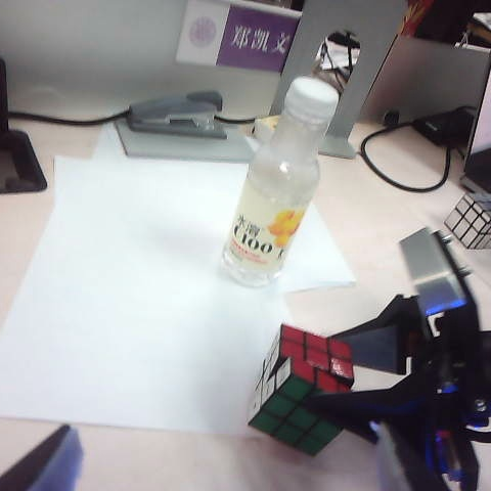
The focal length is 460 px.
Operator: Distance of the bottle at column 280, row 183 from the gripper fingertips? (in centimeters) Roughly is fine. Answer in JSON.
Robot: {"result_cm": 31}
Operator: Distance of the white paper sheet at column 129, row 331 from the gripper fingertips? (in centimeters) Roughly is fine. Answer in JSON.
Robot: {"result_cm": 31}
